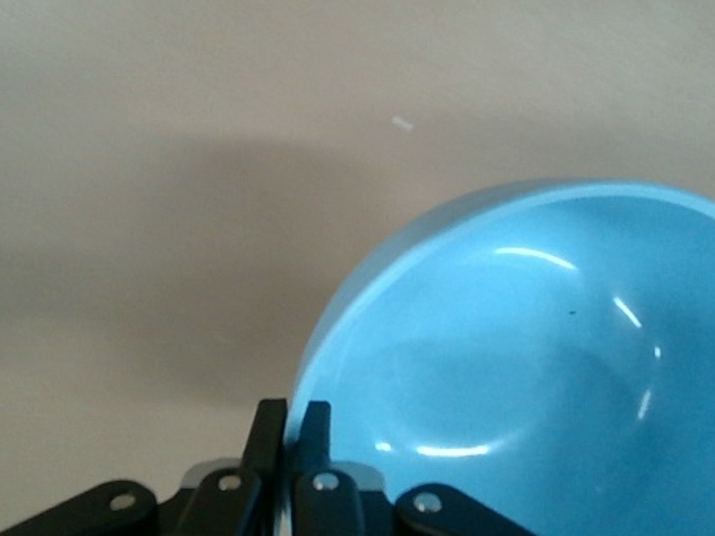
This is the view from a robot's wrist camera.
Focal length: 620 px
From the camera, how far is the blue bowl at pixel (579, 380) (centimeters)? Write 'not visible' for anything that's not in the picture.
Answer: Close to 19.7 cm.
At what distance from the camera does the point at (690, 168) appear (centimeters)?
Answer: The camera is 30.9 cm from the point at (690, 168).
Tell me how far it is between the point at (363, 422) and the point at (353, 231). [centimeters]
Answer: About 12.3 cm apart.
